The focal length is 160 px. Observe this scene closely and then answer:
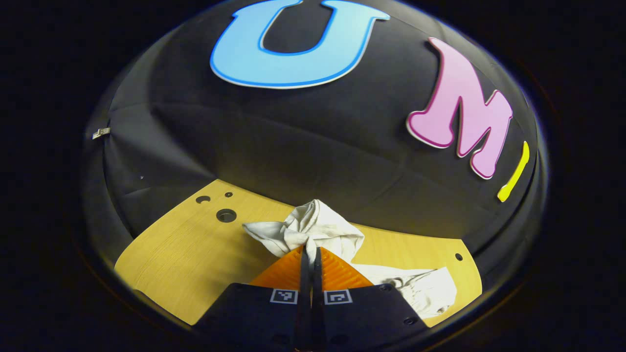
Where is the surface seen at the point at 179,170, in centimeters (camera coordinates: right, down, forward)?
(-43.4, -3.5, 37.6)

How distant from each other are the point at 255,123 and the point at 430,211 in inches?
20.19

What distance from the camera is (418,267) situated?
320 millimetres

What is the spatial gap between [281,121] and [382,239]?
1.489ft

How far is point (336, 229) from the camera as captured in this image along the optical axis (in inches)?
6.38

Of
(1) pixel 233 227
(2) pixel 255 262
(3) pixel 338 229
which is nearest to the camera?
(3) pixel 338 229

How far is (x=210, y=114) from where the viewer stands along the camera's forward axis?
0.860ft

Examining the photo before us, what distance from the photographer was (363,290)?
60 millimetres

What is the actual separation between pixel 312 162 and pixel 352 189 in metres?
0.116

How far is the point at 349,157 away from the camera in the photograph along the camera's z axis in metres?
0.290

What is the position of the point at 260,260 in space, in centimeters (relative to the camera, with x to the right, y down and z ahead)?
(-10.8, 19.2, 27.4)

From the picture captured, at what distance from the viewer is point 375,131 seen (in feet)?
0.798

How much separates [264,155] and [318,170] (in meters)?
0.121

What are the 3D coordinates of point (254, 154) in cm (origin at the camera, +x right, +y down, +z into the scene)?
(-12.8, -6.3, 32.7)

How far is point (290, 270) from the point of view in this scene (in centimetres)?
9.1

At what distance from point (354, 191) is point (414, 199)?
16.5 centimetres

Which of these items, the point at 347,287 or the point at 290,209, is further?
the point at 290,209

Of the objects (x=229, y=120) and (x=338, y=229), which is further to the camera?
(x=229, y=120)

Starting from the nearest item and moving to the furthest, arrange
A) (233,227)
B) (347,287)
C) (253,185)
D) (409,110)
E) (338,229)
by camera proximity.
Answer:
(347,287)
(338,229)
(409,110)
(233,227)
(253,185)

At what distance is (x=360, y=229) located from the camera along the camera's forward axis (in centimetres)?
43.4

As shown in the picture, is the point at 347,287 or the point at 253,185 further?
the point at 253,185

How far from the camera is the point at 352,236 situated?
0.171 metres

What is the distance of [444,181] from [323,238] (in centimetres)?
33.7
